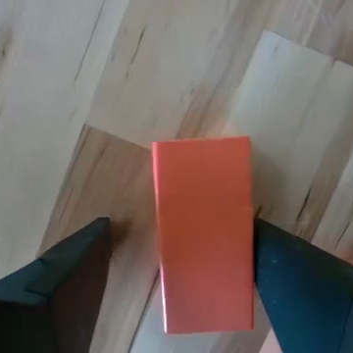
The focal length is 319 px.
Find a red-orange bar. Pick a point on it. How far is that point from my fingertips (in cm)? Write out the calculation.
Where the fingertips would meet: pixel (184, 235), depth: about 11.0 cm
Red-orange bar: pixel (202, 231), depth: about 9.2 cm
Ahead = object depth - fingertip depth = 9.2 - 11.0 = -1.8 cm
Right of the fingertips: about 0.4 cm
Down from the fingertips: about -0.4 cm
Total distance = sqrt(ahead^2 + right^2 + down^2) = sqrt((-1.8)^2 + 0.4^2 + (-0.4)^2) = 1.9 cm
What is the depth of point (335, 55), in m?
0.099
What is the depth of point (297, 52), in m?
0.099
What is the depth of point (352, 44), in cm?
9.8
